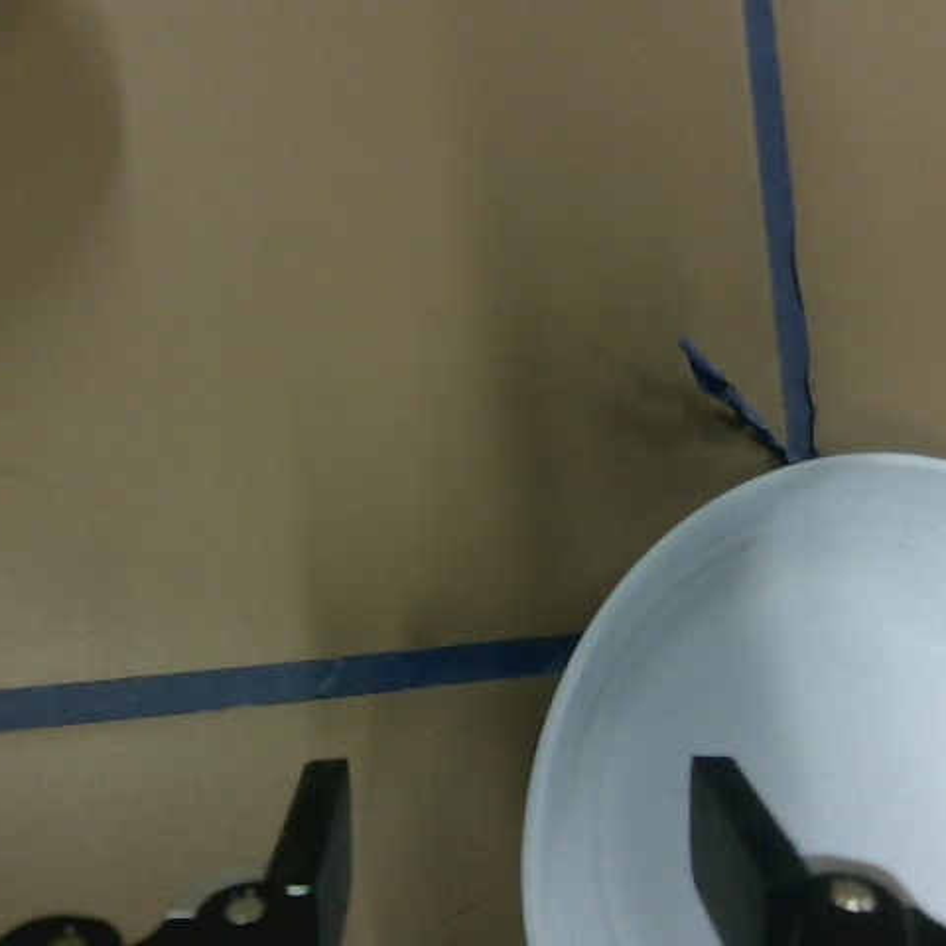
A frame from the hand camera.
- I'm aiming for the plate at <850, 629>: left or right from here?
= right
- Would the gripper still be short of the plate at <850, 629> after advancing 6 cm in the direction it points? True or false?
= True
